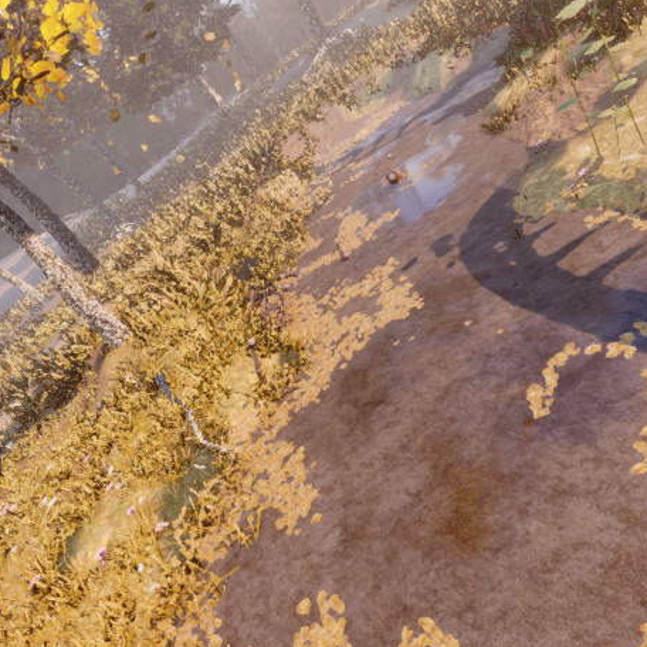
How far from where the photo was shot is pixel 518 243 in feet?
25.4

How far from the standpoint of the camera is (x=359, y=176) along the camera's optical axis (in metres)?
17.4

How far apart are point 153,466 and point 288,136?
73.0ft

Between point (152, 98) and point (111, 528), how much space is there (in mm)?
49525

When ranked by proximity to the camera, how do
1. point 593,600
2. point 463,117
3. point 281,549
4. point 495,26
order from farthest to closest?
point 495,26 → point 463,117 → point 281,549 → point 593,600

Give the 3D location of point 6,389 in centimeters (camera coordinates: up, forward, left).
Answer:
(-309, 2153, 1482)

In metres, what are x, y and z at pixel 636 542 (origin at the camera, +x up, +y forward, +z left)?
(-1.77, 3.57, -2.53)

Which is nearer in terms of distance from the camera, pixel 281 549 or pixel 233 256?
pixel 281 549

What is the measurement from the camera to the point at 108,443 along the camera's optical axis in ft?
31.3

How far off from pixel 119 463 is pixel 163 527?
193cm

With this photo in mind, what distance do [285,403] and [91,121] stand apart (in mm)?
61850

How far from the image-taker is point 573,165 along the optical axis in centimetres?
828

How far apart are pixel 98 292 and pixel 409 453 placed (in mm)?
20721

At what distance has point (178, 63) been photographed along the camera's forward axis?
4643 centimetres

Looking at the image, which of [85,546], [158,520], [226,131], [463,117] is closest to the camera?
[158,520]

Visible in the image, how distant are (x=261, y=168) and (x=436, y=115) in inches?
334

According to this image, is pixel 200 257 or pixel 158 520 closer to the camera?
pixel 158 520

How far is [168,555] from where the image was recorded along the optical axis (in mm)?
6753

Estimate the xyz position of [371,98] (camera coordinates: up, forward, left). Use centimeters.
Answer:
(1253, 2554, -267)

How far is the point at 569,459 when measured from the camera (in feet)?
14.5

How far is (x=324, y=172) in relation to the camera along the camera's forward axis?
2190 cm

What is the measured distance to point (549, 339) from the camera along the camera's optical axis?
18.7 ft
